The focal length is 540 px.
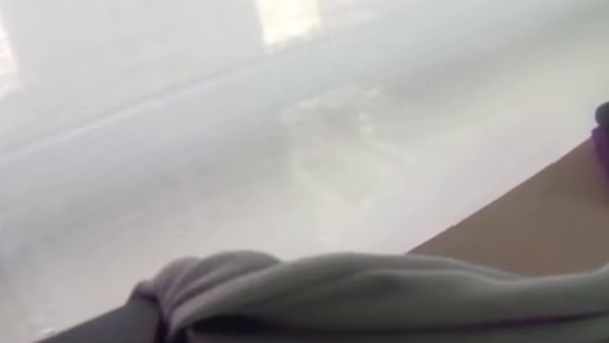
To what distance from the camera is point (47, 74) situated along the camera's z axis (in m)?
0.47

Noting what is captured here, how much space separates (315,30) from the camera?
1.956 ft

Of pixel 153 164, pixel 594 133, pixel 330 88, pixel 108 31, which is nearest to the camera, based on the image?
pixel 108 31

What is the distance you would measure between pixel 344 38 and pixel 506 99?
0.33 meters

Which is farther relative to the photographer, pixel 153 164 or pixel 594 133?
pixel 594 133

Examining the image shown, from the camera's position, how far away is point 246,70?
570mm

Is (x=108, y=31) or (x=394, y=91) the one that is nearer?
(x=108, y=31)

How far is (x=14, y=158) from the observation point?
474 mm

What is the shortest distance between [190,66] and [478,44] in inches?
16.78

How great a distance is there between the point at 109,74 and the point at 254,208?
0.23 meters

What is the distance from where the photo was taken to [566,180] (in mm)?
673

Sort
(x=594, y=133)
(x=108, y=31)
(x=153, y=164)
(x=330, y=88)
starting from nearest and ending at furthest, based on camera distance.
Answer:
(x=108, y=31) → (x=153, y=164) → (x=330, y=88) → (x=594, y=133)

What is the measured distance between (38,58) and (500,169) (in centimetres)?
62.3

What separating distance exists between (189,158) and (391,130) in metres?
0.27

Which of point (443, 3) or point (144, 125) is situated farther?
point (443, 3)

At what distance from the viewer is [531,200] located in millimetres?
652

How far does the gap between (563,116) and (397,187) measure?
1.324 feet

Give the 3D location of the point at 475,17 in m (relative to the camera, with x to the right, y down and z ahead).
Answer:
(0.251, -0.210, 0.716)

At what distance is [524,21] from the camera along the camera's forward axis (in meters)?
0.77

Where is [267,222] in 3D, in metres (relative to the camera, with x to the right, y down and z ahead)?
(-0.044, 0.061, 0.644)

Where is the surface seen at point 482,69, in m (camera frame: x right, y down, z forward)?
(0.265, -0.144, 0.749)

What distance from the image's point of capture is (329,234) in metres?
0.69

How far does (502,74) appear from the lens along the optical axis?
775 mm
